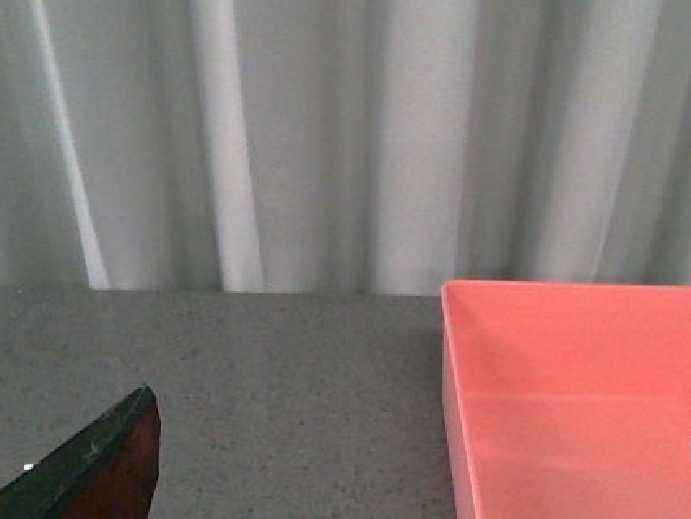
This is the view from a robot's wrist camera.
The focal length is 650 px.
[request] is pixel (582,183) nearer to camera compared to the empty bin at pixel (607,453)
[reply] no
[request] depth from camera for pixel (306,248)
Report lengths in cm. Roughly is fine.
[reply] 66cm
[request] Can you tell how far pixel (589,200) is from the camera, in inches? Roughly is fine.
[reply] 23in
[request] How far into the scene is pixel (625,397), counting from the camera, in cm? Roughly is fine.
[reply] 53cm
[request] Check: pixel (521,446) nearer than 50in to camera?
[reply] yes
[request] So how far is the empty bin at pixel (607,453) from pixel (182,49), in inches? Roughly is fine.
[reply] 19in
